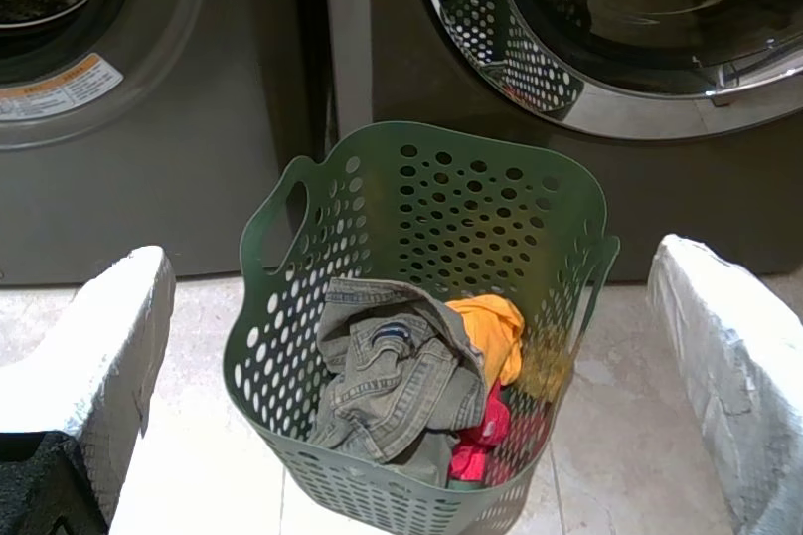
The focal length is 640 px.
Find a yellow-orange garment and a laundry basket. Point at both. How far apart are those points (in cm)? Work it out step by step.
Yellow-orange garment: at (492, 315), depth: about 79.5 cm
Laundry basket: at (448, 211), depth: about 78.7 cm
Gap in the image plane: about 14.0 cm
Depth gap = 79.5 - 78.7 = 0.8 cm
Straight-line distance = sqrt(gap in the image plane^2 + depth gap^2) = sqrt(14.0^2 + 0.8^2) = 14.0 cm
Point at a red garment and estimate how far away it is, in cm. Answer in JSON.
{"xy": [479, 440], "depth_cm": 73.9}
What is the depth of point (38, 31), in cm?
73.3
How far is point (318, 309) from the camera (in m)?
0.744
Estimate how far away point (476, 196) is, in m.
0.749
